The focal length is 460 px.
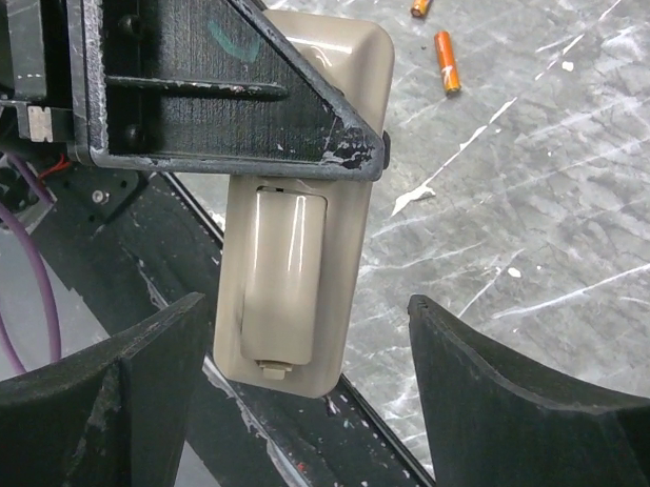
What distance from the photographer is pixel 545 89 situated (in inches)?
12.03

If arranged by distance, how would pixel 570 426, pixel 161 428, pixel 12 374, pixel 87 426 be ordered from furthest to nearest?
pixel 12 374 > pixel 161 428 > pixel 87 426 > pixel 570 426

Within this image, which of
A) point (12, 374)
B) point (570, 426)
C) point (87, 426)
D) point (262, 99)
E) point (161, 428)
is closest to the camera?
point (570, 426)

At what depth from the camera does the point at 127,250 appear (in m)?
0.37

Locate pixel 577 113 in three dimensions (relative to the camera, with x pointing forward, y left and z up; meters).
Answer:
(0.300, -0.167, 0.086)

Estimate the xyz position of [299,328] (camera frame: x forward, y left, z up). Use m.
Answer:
(0.151, 0.008, -0.028)

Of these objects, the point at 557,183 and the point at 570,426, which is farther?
the point at 557,183

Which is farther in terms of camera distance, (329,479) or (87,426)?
(329,479)

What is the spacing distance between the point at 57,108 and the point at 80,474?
0.319 feet

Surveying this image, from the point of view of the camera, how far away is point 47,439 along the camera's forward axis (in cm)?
6.3

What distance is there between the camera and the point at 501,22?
0.32 m

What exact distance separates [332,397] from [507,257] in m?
0.15

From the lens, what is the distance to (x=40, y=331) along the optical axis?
384 millimetres

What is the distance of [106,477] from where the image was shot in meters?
0.08

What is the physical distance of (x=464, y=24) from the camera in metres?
0.32

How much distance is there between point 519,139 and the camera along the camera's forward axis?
307 millimetres

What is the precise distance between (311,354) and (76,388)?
0.09 m

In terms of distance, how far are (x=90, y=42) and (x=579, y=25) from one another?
1.019ft

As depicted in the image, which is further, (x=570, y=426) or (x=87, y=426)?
(x=87, y=426)

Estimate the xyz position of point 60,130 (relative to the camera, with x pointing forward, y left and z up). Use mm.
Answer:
(123, 72, 30)

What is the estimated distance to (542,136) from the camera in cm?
30.4

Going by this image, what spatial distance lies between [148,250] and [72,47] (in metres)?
0.26

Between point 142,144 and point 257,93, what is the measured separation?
3.8 cm
